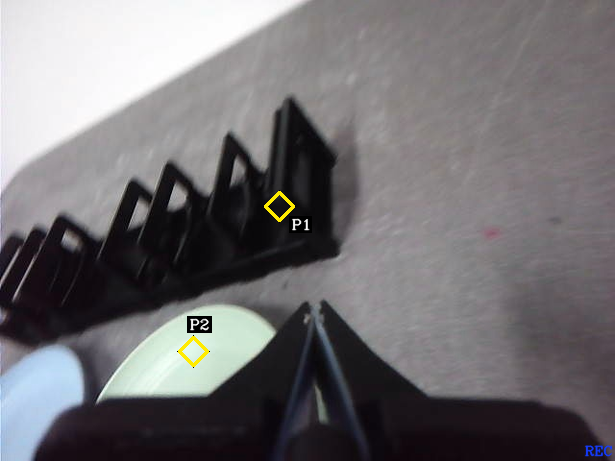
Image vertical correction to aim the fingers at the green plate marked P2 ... down
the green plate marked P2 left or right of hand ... left
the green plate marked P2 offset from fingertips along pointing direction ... 17.6 centimeters
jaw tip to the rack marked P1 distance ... 17.0 centimeters
